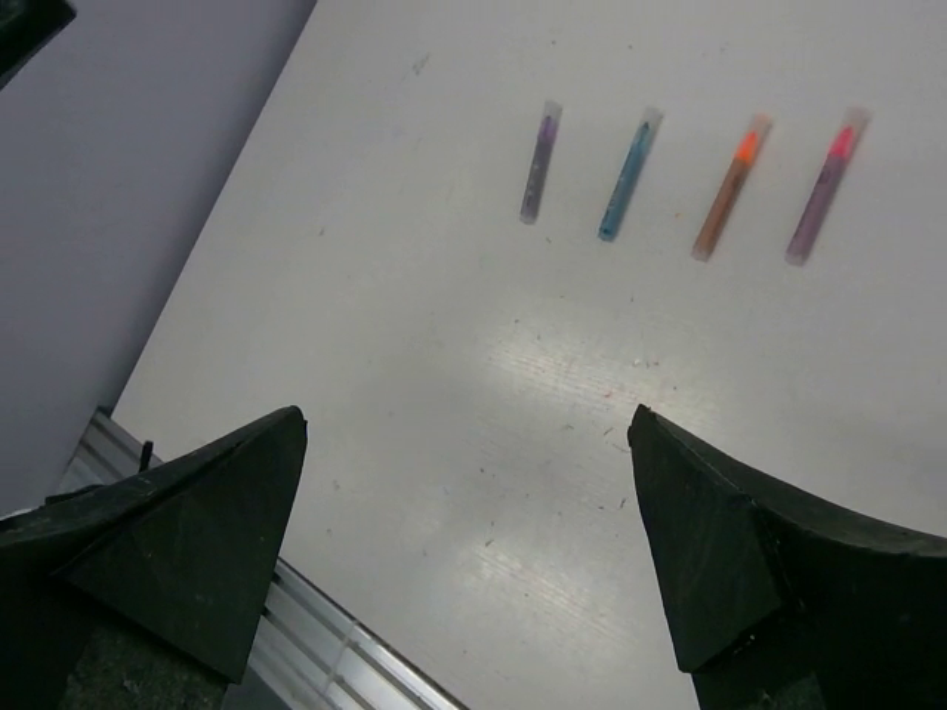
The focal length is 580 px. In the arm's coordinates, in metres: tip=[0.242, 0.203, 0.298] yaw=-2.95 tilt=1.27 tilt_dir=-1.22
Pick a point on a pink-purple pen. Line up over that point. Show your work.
Pink-purple pen: pixel (855, 117)
Going straight down, the gripper lands at: (690, 512)
Gap right in the picture ≈ 0.146 m
Gap up in the picture ≈ 0.264 m
Picture right, in the arm's axes = (cos(yaw), sin(yaw)) = (cos(-2.95), sin(-2.95)) = (-0.982, -0.190)
Picture up, in the arm's axes = (-sin(yaw), cos(yaw)) = (0.190, -0.982)
Move = gap right * picture right + gap up * picture up = 0.146 * (-0.982, -0.190) + 0.264 * (0.190, -0.982) = (-0.093, -0.287) m
Target = tip + move = (0.242, 0.203) + (-0.093, -0.287) = (0.149, -0.084) m
Length of the move = sqrt((-0.093)^2 + (-0.287)^2) = 0.302 m
Lined up to begin with (within 0.02 m)? 0.302 >= 0.02, so no
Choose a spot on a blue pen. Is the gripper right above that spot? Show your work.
Blue pen: pixel (645, 132)
Going straight down, the gripper lands at: (690, 512)
Gap right in the picture ≈ 0.002 m
Gap up in the picture ≈ 0.306 m
Picture right, in the arm's axes = (cos(yaw), sin(yaw)) = (cos(-2.95), sin(-2.95)) = (-0.982, -0.190)
Picture up, in the arm's axes = (-sin(yaw), cos(yaw)) = (0.190, -0.982)
Move = gap right * picture right + gap up * picture up = 0.002 * (-0.982, -0.190) + 0.306 * (0.190, -0.982) = (0.056, -0.301) m
Target = tip + move = (0.242, 0.203) + (0.056, -0.301) = (0.298, -0.098) m
Length of the move = sqrt(0.056^2 + (-0.301)^2) = 0.306 m
Lined up (within 0.02 m)? 0.306 >= 0.02, so no
